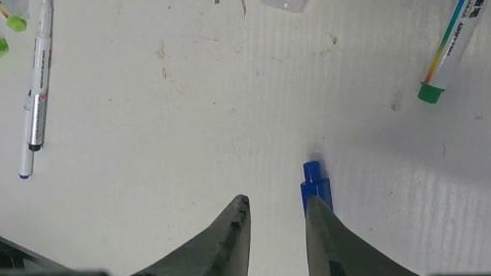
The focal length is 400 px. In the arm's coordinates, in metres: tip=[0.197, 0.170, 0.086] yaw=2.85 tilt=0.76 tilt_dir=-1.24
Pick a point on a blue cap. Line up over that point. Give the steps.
Blue cap: pixel (316, 186)
Going straight down, the gripper lands at: (343, 156)
Gap right in the image: about -0.011 m
Gap up in the image: about -0.015 m
Image right, in the arm's axes = (cos(yaw), sin(yaw)) = (cos(2.85), sin(2.85)) = (-0.958, 0.287)
Image up, in the arm's axes = (-sin(yaw), cos(yaw)) = (-0.287, -0.958)
Move = gap right * image right + gap up * image up = -0.011 * (-0.958, 0.287) + (-0.015) * (-0.287, -0.958) = (0.015, 0.011) m
New position = tip + move = (0.197, 0.170) + (0.015, 0.011) = (0.212, 0.181) m
Distance to move = sqrt(0.015^2 + 0.011^2) = 0.019 m
Lined up to begin with (within 0.02 m)? 0.019 < 0.02, so yes
